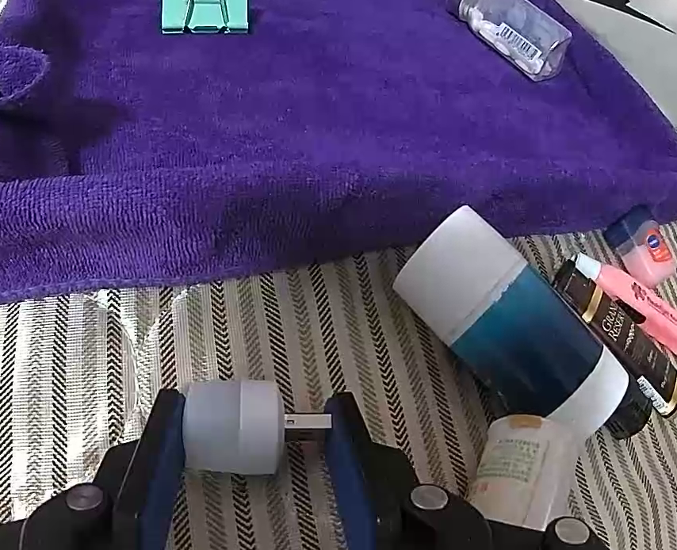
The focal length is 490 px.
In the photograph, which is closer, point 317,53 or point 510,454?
point 510,454

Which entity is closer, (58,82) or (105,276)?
(105,276)

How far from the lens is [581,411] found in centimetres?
11.9

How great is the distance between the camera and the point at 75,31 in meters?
0.18

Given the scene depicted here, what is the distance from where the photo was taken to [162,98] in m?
0.17

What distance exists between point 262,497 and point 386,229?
85 millimetres

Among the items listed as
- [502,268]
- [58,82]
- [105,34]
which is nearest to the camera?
[502,268]

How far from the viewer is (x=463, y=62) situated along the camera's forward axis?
0.25 m

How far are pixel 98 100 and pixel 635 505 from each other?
254mm

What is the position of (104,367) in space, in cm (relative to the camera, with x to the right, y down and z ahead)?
(-6.3, 2.5, 12.0)

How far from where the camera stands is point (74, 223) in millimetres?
106

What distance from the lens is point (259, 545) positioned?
107 millimetres

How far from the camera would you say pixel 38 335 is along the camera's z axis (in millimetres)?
118

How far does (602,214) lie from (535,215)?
0.146 ft

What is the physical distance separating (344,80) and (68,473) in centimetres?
18.7

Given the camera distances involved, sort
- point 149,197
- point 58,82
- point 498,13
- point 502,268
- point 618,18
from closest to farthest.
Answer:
point 149,197 → point 502,268 → point 58,82 → point 498,13 → point 618,18

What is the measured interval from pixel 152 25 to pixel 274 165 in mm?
137

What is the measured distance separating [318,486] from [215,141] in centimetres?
12.1

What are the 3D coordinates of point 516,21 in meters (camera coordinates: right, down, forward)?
(0.112, -0.149, 0.250)

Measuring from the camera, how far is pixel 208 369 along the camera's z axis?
0.13m

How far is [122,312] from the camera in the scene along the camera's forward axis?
13.0 centimetres

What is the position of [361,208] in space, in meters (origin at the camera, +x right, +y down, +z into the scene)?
(0.007, -0.019, 0.137)

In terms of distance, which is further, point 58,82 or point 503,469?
point 58,82
